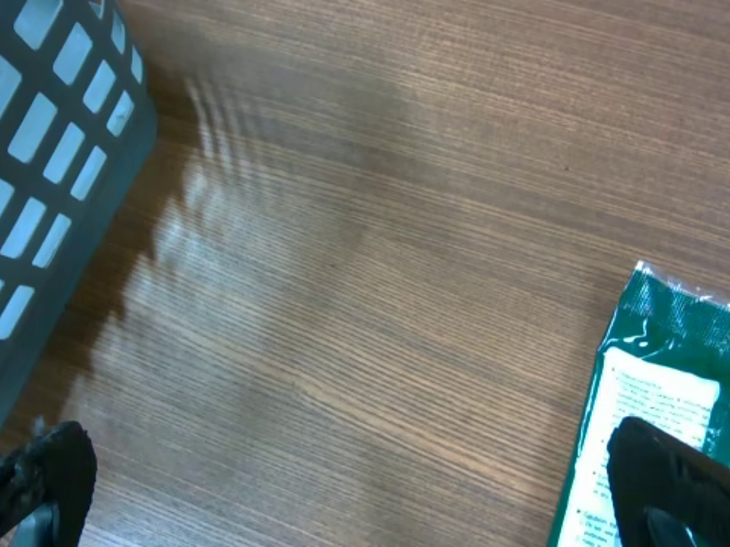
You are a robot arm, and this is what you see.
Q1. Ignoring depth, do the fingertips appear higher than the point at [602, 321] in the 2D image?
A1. No.

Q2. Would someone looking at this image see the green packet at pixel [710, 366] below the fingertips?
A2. No.

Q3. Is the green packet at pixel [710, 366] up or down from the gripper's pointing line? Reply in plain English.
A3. The gripper should go down.

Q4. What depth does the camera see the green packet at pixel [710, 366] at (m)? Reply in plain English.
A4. Around 0.235 m.

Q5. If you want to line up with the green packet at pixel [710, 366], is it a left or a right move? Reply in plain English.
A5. Right!

